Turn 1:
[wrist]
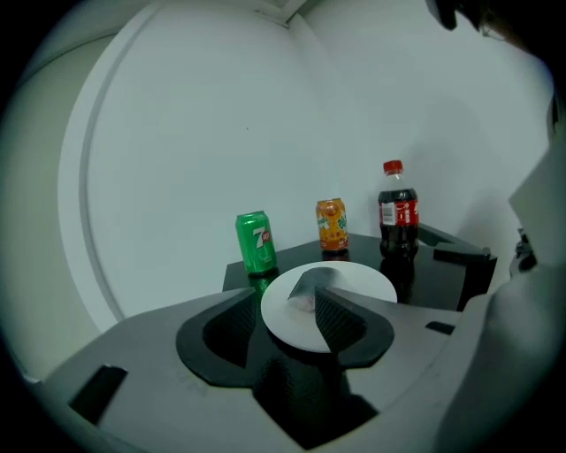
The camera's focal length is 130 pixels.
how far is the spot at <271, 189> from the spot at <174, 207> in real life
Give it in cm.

26.9 centimetres

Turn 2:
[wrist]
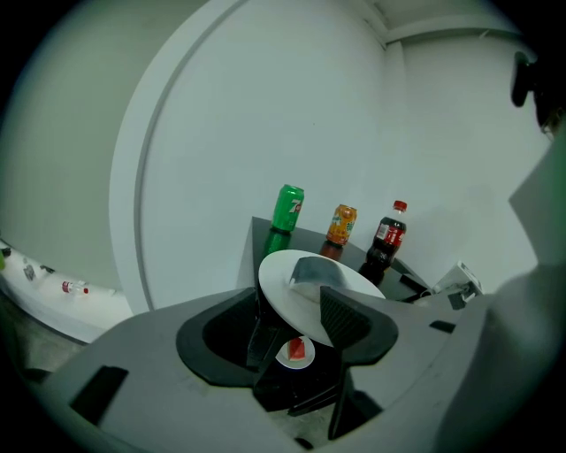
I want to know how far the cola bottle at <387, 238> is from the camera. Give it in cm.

23.9 centimetres

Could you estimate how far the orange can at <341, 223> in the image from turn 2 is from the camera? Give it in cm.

35.8 centimetres

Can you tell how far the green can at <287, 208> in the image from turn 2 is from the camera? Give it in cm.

31.8 centimetres

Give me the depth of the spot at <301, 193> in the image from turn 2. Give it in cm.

32.6 centimetres

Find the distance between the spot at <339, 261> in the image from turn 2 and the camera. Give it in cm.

25.3 centimetres

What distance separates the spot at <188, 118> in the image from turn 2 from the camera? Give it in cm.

25.4 centimetres

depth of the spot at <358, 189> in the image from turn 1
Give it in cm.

53.4 centimetres

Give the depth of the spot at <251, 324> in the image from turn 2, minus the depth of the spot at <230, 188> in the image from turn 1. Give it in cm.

-25.4 centimetres

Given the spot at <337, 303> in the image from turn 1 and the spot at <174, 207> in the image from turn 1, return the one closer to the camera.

The spot at <337, 303> in the image from turn 1

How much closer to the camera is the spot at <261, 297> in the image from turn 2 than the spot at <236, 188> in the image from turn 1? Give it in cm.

24.1 centimetres

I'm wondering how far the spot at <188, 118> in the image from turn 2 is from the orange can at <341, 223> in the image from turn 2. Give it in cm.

51.2 centimetres

